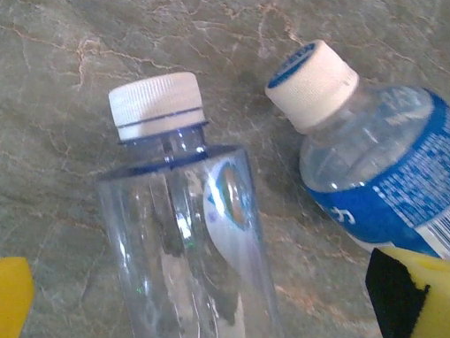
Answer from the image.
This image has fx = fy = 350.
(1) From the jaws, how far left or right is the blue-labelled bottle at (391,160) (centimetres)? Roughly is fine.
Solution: 7 cm to the right
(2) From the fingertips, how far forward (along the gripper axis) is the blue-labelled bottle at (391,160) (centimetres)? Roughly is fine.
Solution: 4 cm
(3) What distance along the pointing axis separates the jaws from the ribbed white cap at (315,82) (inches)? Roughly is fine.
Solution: 2 in
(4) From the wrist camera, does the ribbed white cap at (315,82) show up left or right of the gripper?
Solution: right
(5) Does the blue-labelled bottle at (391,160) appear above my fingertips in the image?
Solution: yes
